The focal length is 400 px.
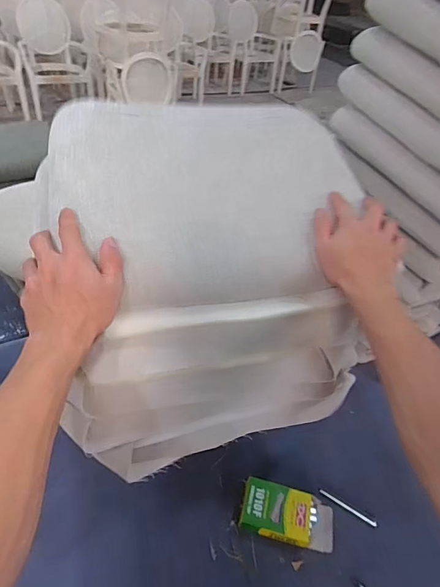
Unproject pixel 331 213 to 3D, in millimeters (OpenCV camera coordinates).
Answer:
(149, -107, 532)

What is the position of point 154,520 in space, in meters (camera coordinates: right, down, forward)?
(-0.108, 0.373, 0.653)

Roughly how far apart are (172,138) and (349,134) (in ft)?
1.35

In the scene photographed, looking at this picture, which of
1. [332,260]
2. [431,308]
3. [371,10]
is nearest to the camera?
[332,260]

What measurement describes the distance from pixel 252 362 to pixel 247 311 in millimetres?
85

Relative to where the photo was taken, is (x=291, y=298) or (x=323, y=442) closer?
(x=291, y=298)

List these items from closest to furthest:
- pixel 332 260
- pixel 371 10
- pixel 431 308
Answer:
1. pixel 332 260
2. pixel 371 10
3. pixel 431 308

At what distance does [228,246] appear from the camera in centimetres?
49.2

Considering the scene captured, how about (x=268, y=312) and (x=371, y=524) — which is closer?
(x=268, y=312)

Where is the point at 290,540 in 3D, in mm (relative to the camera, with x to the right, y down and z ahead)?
(113, 397, 637)

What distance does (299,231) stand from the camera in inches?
20.58

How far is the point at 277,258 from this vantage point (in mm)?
496

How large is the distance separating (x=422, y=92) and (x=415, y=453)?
24.42 inches

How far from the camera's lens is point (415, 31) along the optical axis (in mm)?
655

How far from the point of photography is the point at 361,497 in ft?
2.32

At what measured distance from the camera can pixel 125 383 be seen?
45.9 centimetres

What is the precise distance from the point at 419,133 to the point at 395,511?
2.168 feet

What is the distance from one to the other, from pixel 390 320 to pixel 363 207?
0.20 m

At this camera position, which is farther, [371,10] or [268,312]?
[371,10]

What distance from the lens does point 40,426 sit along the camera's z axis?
297 mm

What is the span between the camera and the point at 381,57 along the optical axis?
71.9 cm

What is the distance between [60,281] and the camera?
39.5cm

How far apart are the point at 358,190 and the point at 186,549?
62.0 centimetres
